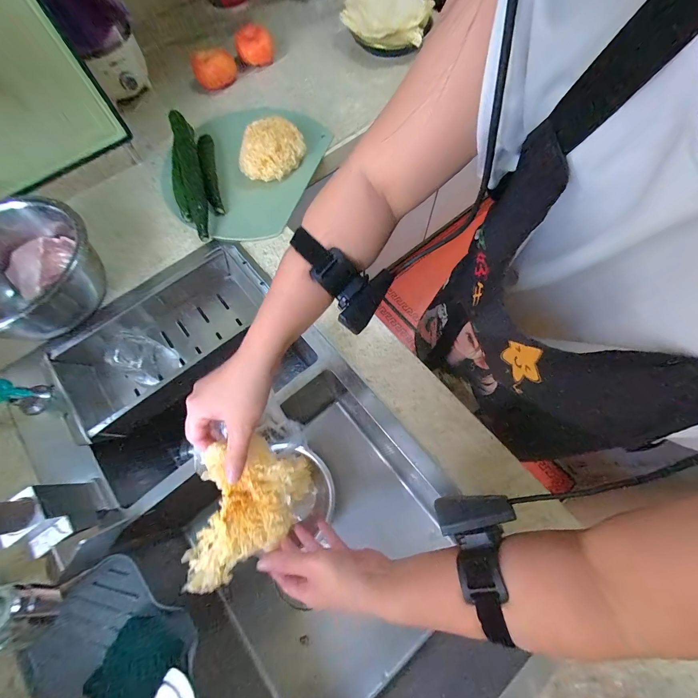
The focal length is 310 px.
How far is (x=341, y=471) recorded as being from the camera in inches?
23.32

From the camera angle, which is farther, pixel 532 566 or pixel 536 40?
pixel 532 566

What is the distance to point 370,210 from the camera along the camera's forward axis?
11.10 inches

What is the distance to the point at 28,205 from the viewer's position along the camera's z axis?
50.3cm

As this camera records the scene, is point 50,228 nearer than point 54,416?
No

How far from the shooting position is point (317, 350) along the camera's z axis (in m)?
0.48

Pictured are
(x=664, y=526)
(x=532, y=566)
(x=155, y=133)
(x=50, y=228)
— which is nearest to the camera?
(x=664, y=526)

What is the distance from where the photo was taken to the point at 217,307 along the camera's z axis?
0.59 metres

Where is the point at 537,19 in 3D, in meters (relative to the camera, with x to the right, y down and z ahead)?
(0.089, -0.157, 0.149)

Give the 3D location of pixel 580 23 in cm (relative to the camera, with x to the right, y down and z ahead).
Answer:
(10.3, -14.5, 14.0)

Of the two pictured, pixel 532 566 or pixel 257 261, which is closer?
pixel 532 566

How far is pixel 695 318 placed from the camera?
151mm

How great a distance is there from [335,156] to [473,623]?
29.07 inches

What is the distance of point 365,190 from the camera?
275 millimetres

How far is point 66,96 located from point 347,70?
676 millimetres

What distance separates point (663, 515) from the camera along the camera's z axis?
19.6 centimetres

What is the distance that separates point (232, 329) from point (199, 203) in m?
0.23

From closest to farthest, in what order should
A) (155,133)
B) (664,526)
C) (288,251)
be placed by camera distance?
1. (664,526)
2. (288,251)
3. (155,133)

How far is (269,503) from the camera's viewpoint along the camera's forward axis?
1.126ft

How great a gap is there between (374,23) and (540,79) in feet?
2.60

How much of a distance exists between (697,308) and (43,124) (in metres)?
1.00

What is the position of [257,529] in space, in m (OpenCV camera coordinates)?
(-0.098, 0.192, 0.335)

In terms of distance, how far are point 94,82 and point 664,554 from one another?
0.94 metres
